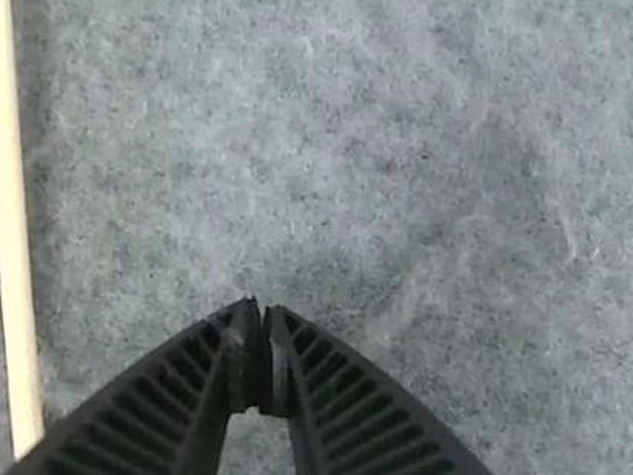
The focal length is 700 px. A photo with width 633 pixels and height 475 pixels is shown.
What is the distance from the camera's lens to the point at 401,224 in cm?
17.7

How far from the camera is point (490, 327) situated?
0.181 metres

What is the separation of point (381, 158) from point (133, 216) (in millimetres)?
63

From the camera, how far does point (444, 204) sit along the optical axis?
18.1 centimetres

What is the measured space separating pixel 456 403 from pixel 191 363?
0.276ft

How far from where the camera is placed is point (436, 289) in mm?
177

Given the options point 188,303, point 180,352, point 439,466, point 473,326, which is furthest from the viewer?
point 473,326

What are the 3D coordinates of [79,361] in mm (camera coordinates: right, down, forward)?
(-50, 26, 148)

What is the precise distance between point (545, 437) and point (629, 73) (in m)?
0.104

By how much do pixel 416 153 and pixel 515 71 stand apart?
0.038 metres

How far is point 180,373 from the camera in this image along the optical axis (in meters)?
0.113

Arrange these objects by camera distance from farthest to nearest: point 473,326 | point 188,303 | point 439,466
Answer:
point 473,326 → point 188,303 → point 439,466

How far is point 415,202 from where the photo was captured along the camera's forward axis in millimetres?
178

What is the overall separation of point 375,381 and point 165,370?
3.3cm

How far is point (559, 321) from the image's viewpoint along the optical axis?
18.7cm

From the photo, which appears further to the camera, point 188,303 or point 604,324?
point 604,324

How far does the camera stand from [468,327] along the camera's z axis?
0.179 metres

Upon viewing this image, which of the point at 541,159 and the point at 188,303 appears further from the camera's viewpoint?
the point at 541,159

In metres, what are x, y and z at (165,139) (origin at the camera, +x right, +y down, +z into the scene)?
(-0.035, -0.023, 0.160)

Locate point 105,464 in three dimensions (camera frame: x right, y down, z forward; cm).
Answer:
(-2.7, 2.9, 9.0)

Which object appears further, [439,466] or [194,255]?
[194,255]

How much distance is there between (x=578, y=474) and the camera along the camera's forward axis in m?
0.183
